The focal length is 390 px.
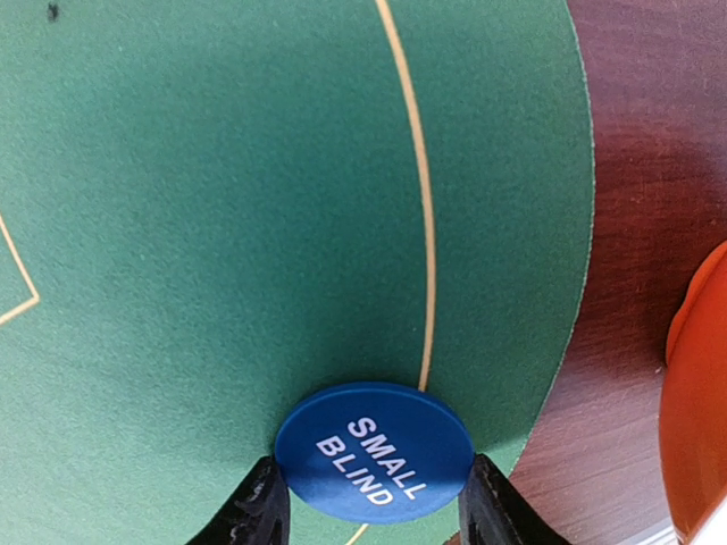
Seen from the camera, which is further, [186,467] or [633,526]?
[633,526]

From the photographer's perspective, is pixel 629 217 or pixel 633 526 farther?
pixel 633 526

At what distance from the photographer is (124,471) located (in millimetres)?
94

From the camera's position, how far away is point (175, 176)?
0.065m

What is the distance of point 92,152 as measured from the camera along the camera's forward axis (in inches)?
2.38

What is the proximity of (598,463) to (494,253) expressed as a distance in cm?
10.8

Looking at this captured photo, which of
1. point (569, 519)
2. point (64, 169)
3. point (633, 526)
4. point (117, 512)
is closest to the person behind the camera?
point (64, 169)

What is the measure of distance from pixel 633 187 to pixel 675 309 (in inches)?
1.84

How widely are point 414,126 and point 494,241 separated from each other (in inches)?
1.11

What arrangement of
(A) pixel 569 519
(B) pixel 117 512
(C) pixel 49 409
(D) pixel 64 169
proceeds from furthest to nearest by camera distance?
(A) pixel 569 519 → (B) pixel 117 512 → (C) pixel 49 409 → (D) pixel 64 169

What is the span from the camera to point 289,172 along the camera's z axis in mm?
67

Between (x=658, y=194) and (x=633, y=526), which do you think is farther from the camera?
(x=633, y=526)

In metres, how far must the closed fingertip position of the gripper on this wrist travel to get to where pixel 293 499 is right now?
0.028

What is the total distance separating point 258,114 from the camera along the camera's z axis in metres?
0.062

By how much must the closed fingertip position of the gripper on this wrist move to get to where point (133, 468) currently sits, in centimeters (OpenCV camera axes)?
(-7.5, 0.7, 0.2)

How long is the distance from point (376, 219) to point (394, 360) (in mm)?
32

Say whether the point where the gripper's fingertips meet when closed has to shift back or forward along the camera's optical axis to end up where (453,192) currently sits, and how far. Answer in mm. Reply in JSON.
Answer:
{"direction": "back", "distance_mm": 21}

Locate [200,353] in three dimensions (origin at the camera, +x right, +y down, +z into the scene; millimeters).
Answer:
(-38, 19, 79)

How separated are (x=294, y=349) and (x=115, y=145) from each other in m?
0.056

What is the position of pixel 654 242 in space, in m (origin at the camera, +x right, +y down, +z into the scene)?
(0.074, -0.007, 0.081)

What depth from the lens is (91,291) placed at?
71 mm

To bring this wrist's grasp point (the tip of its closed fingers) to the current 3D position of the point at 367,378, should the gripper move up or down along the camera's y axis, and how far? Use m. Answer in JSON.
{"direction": "up", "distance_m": 0.030}

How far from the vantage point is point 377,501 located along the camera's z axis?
89mm

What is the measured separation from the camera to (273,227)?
2.77 inches

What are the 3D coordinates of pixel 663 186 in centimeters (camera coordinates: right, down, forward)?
(7.4, -2.1, 7.6)

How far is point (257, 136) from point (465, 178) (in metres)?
0.039

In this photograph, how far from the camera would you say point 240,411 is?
0.285ft
